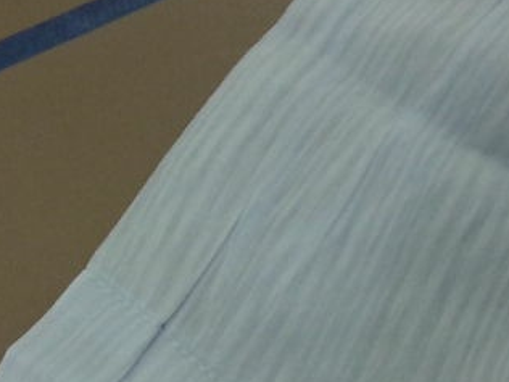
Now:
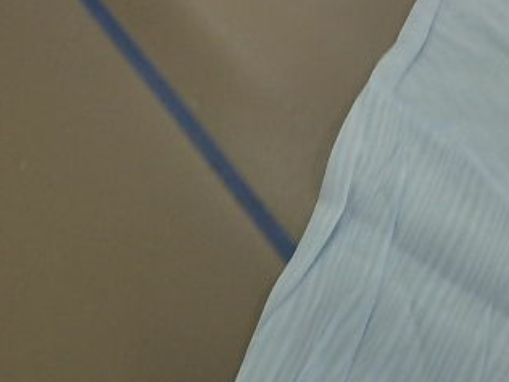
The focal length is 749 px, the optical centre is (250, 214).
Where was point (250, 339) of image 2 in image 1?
out of view
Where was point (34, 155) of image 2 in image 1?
out of view
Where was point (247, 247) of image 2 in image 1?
out of view
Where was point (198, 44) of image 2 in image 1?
out of view
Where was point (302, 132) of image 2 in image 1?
out of view
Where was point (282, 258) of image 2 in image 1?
out of view
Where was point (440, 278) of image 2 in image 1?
out of view
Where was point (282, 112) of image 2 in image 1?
out of view
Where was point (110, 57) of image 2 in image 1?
out of view
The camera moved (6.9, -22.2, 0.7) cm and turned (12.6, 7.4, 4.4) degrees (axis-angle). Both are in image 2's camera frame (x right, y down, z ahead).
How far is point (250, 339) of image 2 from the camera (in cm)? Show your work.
Match in image 1: out of view, so can't triangulate
Depth ≈ 33.2 cm
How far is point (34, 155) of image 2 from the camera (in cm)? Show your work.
Match in image 1: out of view, so can't triangulate
Depth ≈ 38.3 cm
